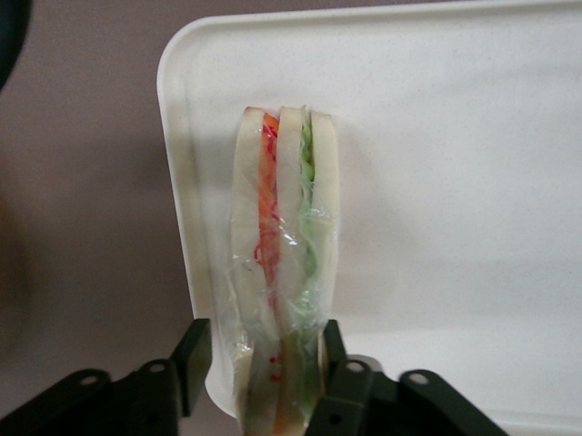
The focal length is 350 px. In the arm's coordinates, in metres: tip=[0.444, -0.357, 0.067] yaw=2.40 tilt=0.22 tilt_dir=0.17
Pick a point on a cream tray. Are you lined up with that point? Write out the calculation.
Cream tray: at (456, 182)
Where the gripper would land: (267, 335)
Error right in the image ≈ 0.095 m
Error up in the image ≈ 0.060 m
Image right, in the arm's axes = (cos(yaw), sin(yaw)) = (cos(2.40), sin(2.40)) = (-0.737, 0.675)
Image up, in the arm's axes = (-sin(yaw), cos(yaw)) = (-0.675, -0.737)
Move = error right * image right + error up * image up = 0.095 * (-0.737, 0.675) + 0.060 * (-0.675, -0.737) = (-0.111, 0.020) m
Goal = tip + move = (0.444, -0.357) + (-0.111, 0.020) = (0.333, -0.337) m
Length of the move = sqrt((-0.111)^2 + 0.020^2) = 0.113 m
Lined up (within 0.02 m)? 0.113 >= 0.02, so no
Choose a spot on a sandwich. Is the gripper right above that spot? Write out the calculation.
Sandwich: at (286, 228)
Where the gripper would land: (267, 335)
Error right in the image ≈ 0.011 m
Error up in the image ≈ 0.055 m
Image right, in the arm's axes = (cos(yaw), sin(yaw)) = (cos(2.40), sin(2.40)) = (-0.737, 0.675)
Image up, in the arm's axes = (-sin(yaw), cos(yaw)) = (-0.675, -0.737)
Move = error right * image right + error up * image up = 0.011 * (-0.737, 0.675) + 0.055 * (-0.675, -0.737) = (-0.045, -0.033) m
Goal = tip + move = (0.444, -0.357) + (-0.045, -0.033) = (0.399, -0.390) m
Length of the move = sqrt((-0.045)^2 + (-0.033)^2) = 0.056 m
Lined up (within 0.02 m)? 0.056 >= 0.02, so no
